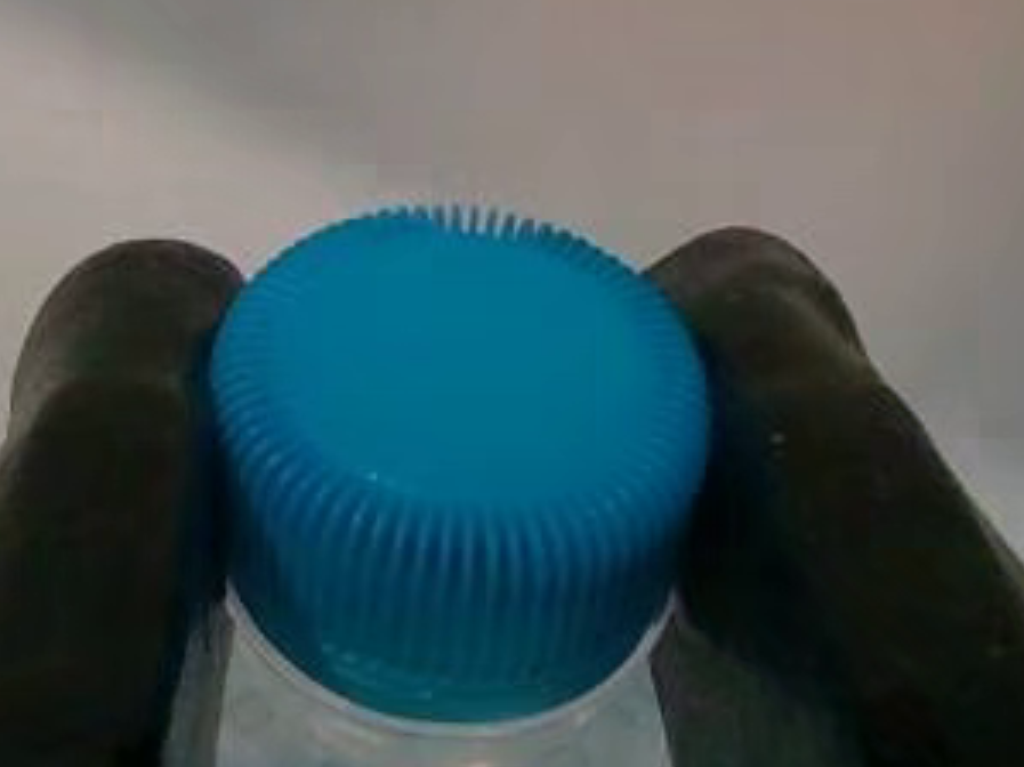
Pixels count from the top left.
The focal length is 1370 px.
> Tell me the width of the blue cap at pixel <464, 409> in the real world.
~2.6 cm
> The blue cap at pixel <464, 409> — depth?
~7.6 cm
